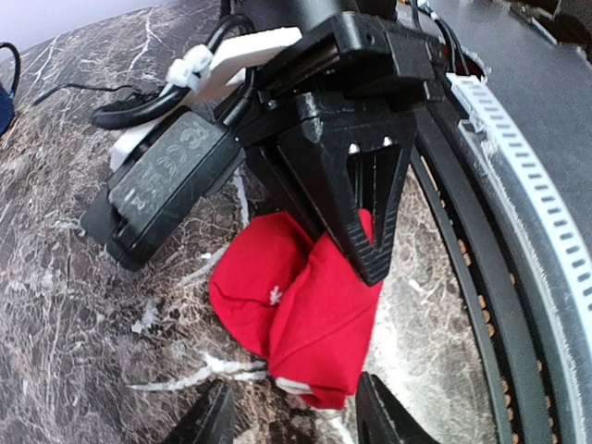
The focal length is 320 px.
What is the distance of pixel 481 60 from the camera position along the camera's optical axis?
281mm

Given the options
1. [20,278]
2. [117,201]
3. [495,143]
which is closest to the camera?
[117,201]

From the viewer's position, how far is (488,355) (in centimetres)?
13.7

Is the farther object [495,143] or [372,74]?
[495,143]

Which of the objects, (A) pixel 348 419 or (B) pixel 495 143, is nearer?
(A) pixel 348 419

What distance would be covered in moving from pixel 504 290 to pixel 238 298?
0.151m

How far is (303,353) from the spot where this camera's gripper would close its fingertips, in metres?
0.023

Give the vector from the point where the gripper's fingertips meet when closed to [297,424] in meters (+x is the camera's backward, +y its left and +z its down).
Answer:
(-0.035, -0.002, 0.040)

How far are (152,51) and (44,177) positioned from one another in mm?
179

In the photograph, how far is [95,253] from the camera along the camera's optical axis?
0.552 feet

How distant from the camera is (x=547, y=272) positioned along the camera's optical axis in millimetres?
154

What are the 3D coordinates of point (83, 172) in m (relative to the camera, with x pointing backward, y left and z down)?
(-0.202, 0.153, -0.038)

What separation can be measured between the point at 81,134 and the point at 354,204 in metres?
0.236

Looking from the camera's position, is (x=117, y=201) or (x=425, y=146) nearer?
(x=117, y=201)

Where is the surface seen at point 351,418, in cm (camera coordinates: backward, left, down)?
(-12.6, -2.9, 9.0)

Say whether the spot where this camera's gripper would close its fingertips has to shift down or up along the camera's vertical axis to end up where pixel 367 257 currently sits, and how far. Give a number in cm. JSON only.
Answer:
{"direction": "up", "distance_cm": 3.7}

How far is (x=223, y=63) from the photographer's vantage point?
0.088 metres

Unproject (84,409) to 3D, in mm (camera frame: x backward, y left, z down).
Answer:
(-122, 106, 97)

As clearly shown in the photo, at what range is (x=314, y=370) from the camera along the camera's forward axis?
110mm

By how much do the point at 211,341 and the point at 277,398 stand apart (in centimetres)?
4.2

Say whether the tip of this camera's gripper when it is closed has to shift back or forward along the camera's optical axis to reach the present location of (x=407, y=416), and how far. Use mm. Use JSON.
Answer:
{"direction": "back", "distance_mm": 29}

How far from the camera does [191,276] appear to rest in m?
0.162

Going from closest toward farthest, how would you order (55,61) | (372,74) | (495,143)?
(372,74), (495,143), (55,61)

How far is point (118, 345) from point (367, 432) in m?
0.129

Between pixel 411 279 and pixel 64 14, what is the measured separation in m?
0.656

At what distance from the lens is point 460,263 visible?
0.165 meters

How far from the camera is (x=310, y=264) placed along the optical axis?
0.439ft
